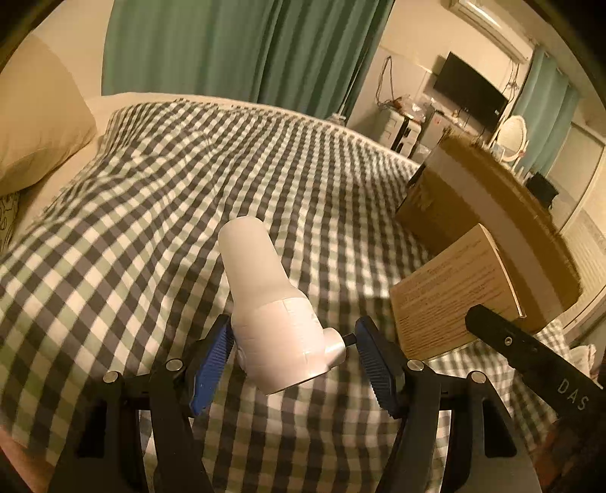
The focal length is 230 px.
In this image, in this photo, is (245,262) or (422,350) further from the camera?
(422,350)

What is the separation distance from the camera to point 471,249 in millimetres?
121

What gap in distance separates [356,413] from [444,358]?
0.377 feet

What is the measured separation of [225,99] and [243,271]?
54.8 cm

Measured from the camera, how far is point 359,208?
293 millimetres

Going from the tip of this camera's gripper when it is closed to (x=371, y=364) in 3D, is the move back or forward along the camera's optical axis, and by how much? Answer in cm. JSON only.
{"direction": "back", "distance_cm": 4.1}

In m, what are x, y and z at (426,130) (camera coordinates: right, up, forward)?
(0.965, 0.938, 1.307)

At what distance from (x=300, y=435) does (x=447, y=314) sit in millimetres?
127

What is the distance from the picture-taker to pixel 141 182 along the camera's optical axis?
16.7 centimetres

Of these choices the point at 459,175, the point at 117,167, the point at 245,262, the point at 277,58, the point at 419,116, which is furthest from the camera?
the point at 277,58

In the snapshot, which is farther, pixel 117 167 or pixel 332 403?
pixel 117 167

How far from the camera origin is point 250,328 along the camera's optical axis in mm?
96

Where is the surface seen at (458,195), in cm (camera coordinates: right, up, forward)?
(18.4, 7.1, 20.7)

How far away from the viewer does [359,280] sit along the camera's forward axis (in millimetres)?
221

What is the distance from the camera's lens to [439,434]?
0.426ft

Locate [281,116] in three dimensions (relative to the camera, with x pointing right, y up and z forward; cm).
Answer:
(-2.7, 30.3, 42.8)

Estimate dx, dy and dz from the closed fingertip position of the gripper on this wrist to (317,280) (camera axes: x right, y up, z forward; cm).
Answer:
(2.1, 1.6, 7.7)

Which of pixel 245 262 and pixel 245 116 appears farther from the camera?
pixel 245 116

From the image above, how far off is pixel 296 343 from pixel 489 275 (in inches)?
4.86

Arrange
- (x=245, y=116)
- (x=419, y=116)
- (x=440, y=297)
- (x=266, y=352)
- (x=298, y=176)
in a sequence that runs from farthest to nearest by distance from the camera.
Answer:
1. (x=419, y=116)
2. (x=245, y=116)
3. (x=298, y=176)
4. (x=440, y=297)
5. (x=266, y=352)

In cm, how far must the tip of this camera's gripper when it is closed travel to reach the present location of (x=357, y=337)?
3.8

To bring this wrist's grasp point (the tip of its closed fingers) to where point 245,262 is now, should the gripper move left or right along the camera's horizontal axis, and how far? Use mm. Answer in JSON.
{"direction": "left", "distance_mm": 25}

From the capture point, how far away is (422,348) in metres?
0.146

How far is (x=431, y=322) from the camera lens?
0.474ft

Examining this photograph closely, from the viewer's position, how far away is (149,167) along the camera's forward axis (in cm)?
19.4

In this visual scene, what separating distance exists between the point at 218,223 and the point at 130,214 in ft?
0.313

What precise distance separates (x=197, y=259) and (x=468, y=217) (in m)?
0.284
